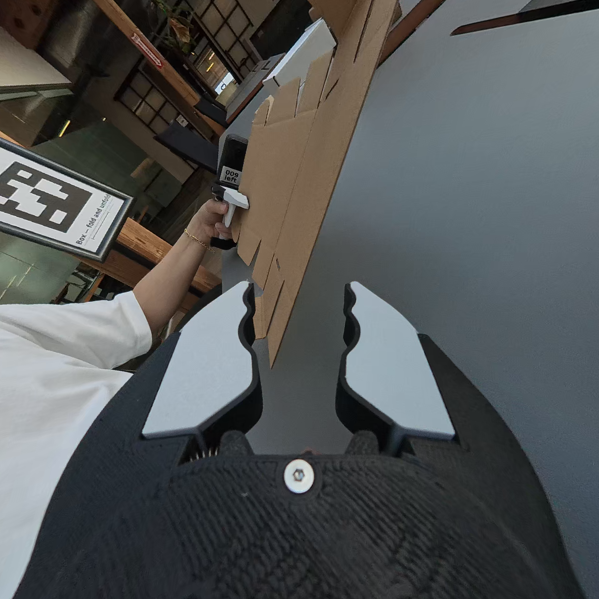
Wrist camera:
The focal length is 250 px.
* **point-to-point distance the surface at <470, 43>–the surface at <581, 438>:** 53.0 centimetres
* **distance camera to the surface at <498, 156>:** 24.9 centimetres
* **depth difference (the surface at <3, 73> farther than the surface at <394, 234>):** 268.8 centimetres
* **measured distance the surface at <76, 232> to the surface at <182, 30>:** 544.1 centimetres
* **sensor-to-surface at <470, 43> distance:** 38.1 centimetres
